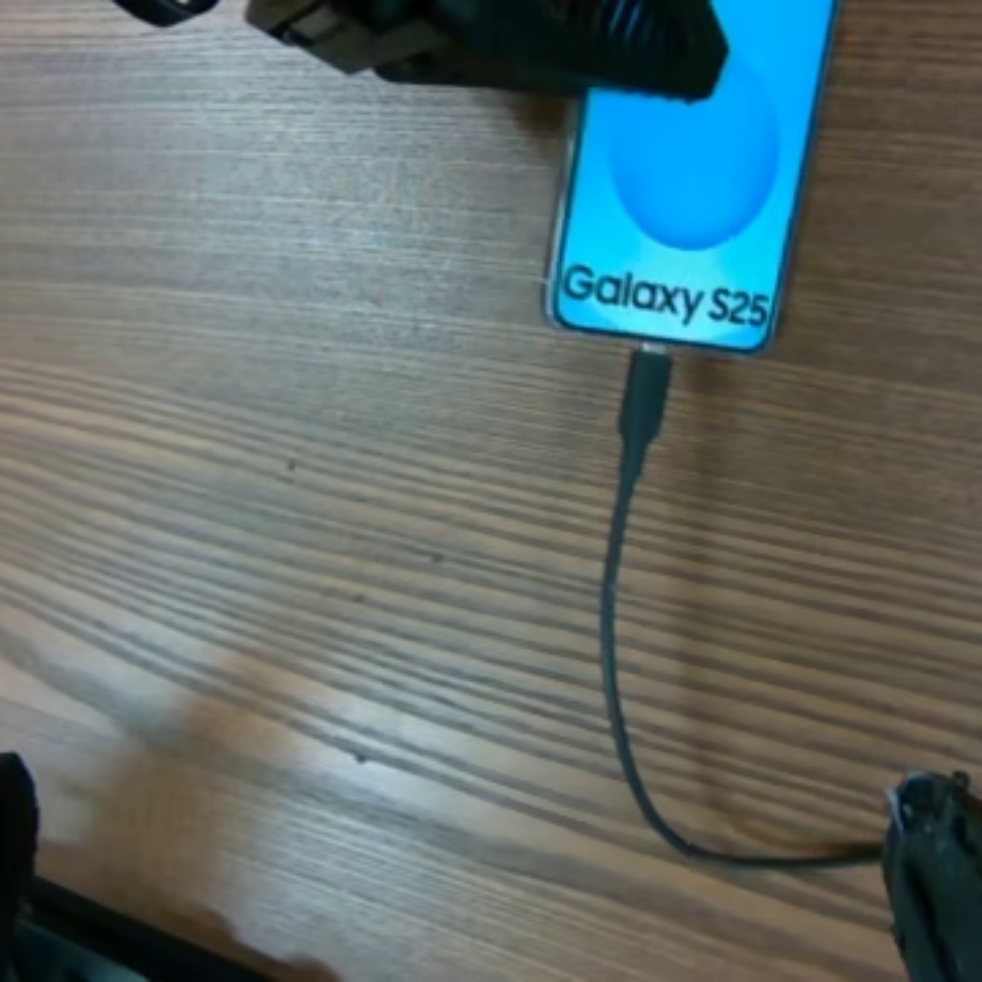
Ignoring sideways offset, the phone is ahead of the fingertips along the gripper's axis by 17 centimetres.
Measured against the claw, the phone lies right.
In the end effector frame, the vertical misalignment between the approach axis and the phone is 5 centimetres up.
